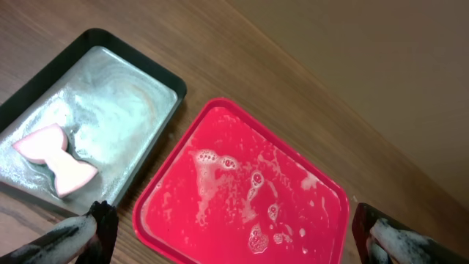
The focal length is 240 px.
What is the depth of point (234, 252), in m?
0.405
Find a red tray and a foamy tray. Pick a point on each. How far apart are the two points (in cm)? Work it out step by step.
Red tray: pixel (239, 204), depth ≈ 43.8 cm
Foamy tray: pixel (101, 92), depth ≈ 39.1 cm
Gap in the image plane ≈ 30.5 cm
Depth gap = 43.8 - 39.1 = 4.7 cm
Distance = √(gap in the image plane² + depth gap²) = √(30.5² + 4.7²) = 30.9 cm
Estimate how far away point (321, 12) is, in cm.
52.9
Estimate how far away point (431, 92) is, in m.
0.567
